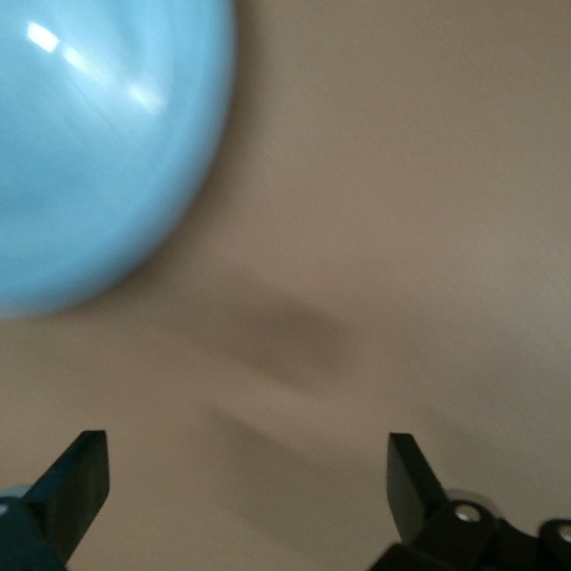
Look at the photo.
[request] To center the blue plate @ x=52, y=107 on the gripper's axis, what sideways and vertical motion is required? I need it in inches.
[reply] 3.1 inches left and 5.0 inches up should do it.
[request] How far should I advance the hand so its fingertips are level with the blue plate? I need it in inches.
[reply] Around 1.5 inches to go.
